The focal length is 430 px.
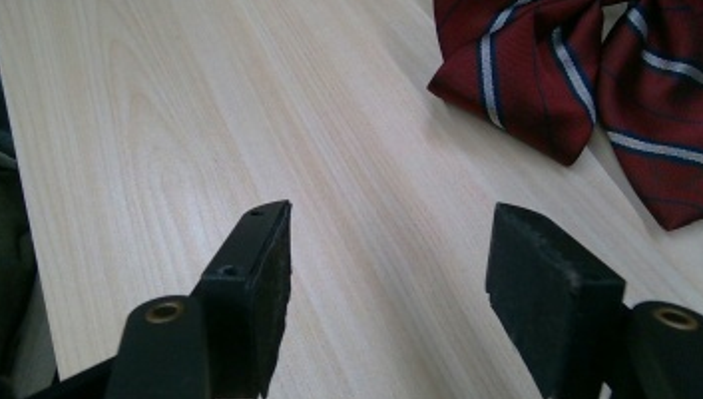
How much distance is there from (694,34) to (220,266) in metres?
0.186

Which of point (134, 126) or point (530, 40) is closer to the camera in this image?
point (530, 40)

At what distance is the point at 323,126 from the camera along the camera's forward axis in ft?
0.646

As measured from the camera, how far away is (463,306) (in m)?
0.159

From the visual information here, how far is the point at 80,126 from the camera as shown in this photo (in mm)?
223

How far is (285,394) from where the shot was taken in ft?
0.520

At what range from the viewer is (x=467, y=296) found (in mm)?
160

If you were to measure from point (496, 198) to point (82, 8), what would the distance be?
0.850 feet

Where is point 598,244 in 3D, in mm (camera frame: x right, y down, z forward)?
(90, 16, 159)

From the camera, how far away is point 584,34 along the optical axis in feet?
0.532

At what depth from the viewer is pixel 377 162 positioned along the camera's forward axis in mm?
186

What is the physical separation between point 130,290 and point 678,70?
237 millimetres

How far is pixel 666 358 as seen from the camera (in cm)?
5.8

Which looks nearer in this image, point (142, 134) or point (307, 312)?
point (307, 312)

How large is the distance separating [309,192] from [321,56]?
0.233 ft

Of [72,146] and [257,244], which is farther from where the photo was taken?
[72,146]

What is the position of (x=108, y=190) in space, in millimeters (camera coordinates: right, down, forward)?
(-116, -4, 205)
